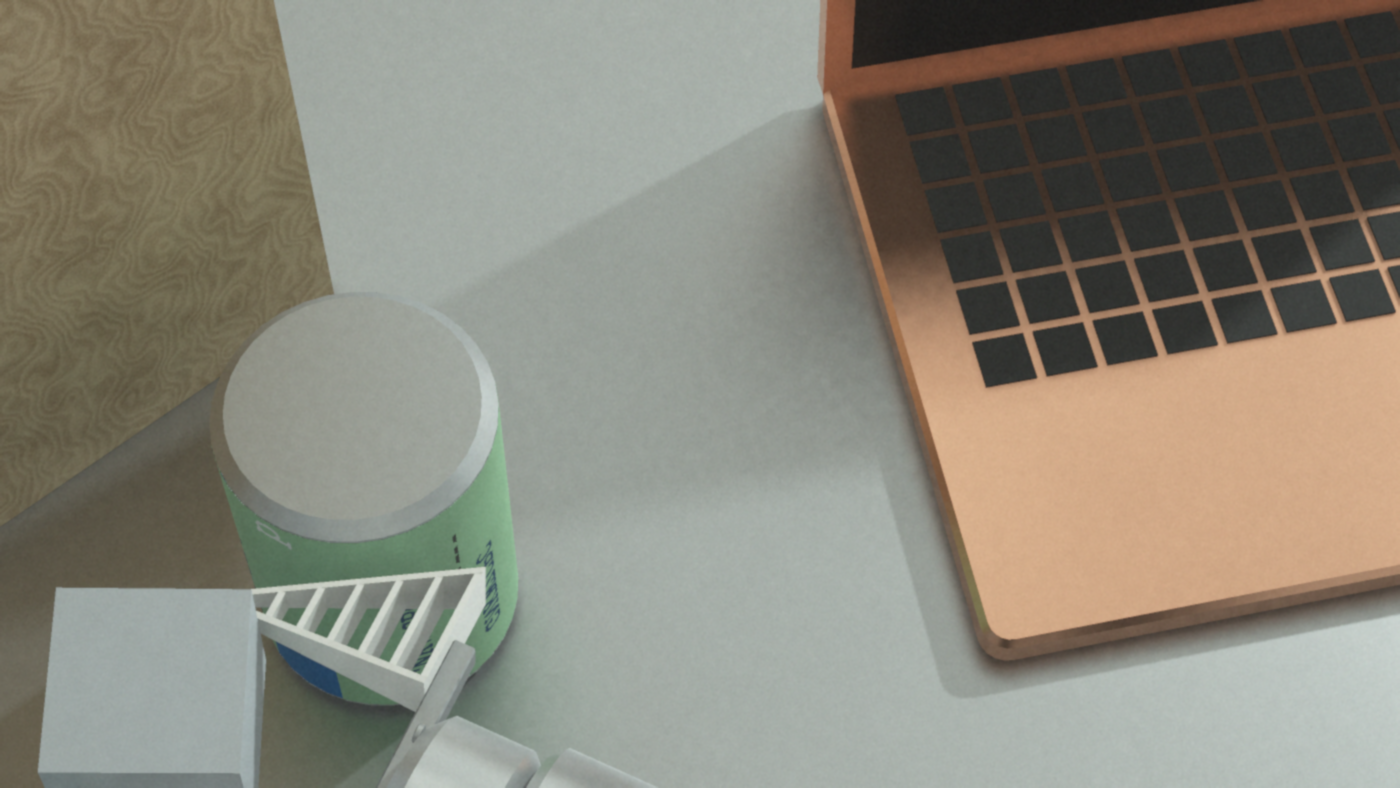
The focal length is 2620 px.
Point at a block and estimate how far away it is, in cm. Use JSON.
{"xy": [153, 689], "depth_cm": 60.1}
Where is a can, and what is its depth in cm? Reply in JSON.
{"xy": [366, 463], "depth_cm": 66.1}
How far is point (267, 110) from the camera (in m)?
0.722
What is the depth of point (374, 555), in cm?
66.2
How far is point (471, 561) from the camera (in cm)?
69.4
